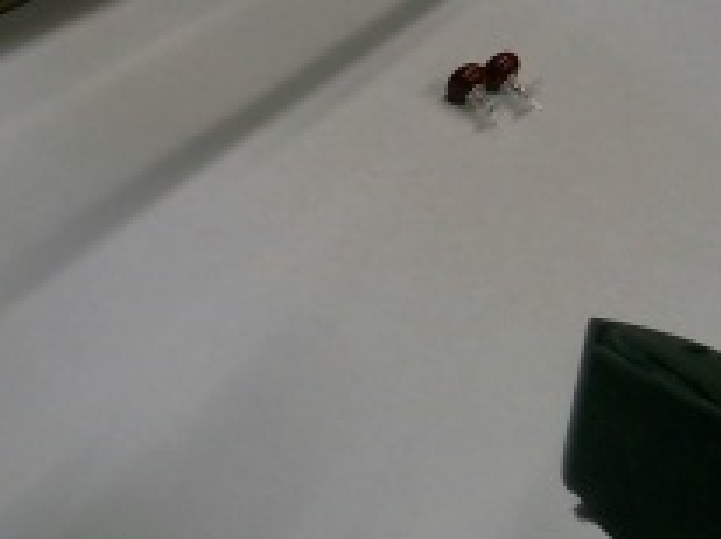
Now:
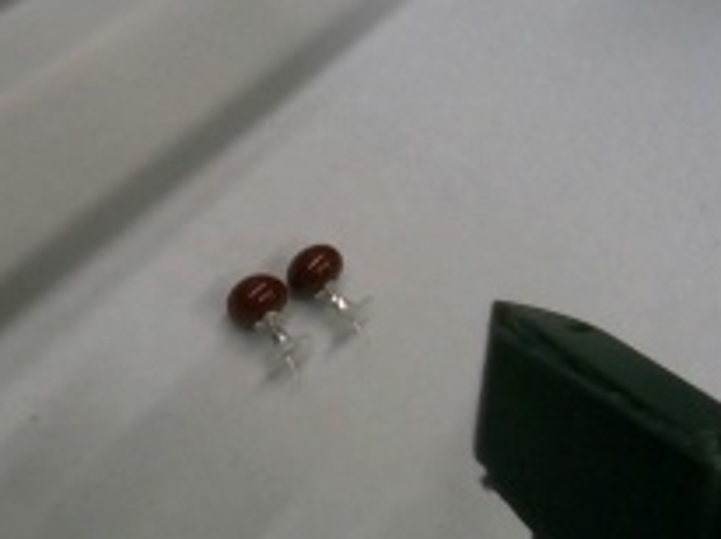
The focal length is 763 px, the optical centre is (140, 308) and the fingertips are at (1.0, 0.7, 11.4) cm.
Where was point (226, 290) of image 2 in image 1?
[444, 80]
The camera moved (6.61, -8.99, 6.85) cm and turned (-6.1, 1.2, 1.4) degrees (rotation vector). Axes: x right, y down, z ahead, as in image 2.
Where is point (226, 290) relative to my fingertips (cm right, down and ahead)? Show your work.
Same point in image 1: (444, 80)
Lens distortion: small
Without the rotation = (444, 80) rotated by (6.1, -1.2, -1.4) degrees = (430, -17)
Shift in y = -17 − 290 = -307 px
Pixels from centre = -17 − 308 = -325 px
Depth = (focal length × move down − pixels from centre × move ahead) ÷ shift = (763 × (-8.99) − (-325) × 6.85) ÷ (-307) = (-6859.37 − (-2226.25)) ÷ (-307) = -4633.12 ÷ (-307) = 15.1 cm
Right of the camera = (x − centre x) × depth ÷ focal length = (226 − 140) × 15.1 ÷ 763 = 1.7 cm
Down from the camera = (y − centre y) × depth ÷ focal length = (290 − 308) × 15.1 ÷ 763 = -0.4 cm
Offset = (right, down, depth) − fingertips = (1.7, -0.4, 15.1) − (1.0, 0.7, 11.4) = (0.7, -1.1, 3.7) cm
Between the fingers? no
